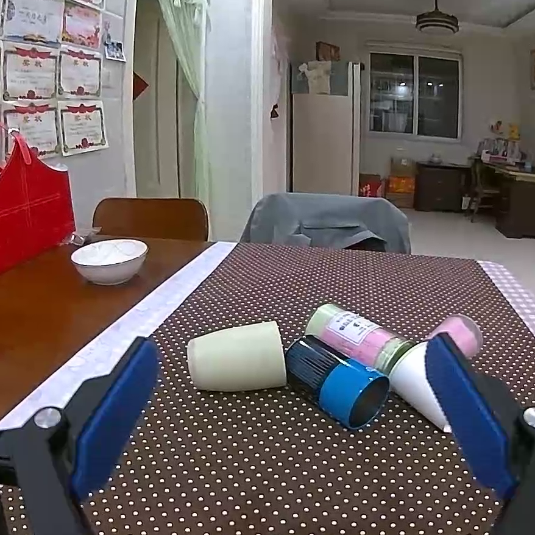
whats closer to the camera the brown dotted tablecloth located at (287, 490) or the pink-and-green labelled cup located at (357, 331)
brown dotted tablecloth

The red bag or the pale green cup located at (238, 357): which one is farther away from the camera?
red bag

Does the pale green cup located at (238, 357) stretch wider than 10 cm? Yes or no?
No.

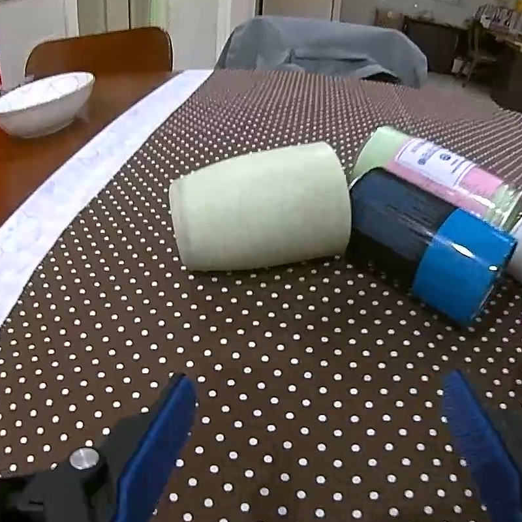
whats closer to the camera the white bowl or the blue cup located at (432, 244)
blue cup

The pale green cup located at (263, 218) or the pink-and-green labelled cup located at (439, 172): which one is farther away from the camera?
pink-and-green labelled cup

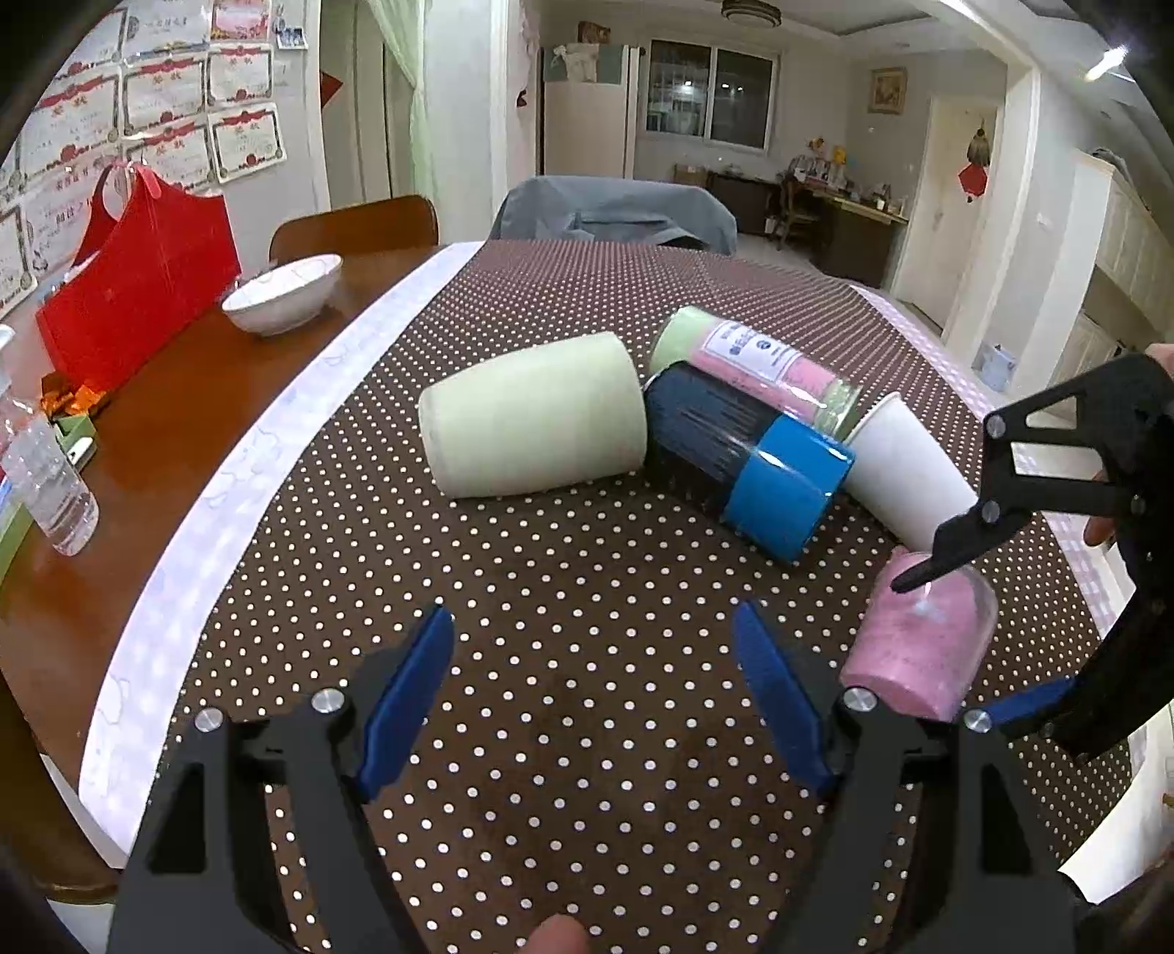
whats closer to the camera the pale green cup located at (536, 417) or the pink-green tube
pale green cup

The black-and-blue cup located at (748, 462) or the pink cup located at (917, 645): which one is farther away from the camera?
black-and-blue cup

